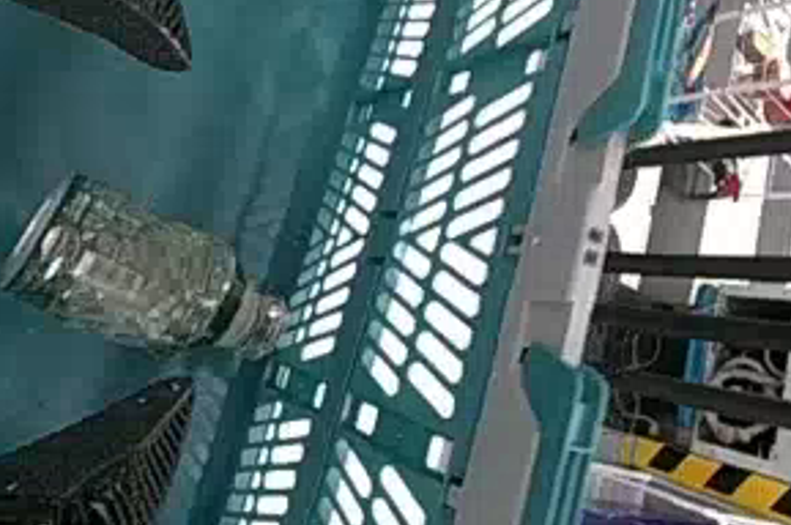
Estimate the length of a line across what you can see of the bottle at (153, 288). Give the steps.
True size ≈ 5.9 cm
Opposite edges: (130, 338), (184, 224)
Apparent size = √((184 - 130)² + (338 - 224)²) = 126 px
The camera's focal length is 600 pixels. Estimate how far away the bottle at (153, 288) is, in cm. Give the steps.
Distance = focal length · true size / apparent size = 600 · 5.9 / 126 = 28.1 cm
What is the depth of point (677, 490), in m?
1.618
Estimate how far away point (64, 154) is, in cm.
30.7
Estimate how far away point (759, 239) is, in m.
2.465
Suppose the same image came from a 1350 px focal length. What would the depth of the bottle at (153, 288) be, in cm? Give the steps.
Distance = focal length · true size / apparent size = 1350 · 5.9 / 126 = 63.2 cm
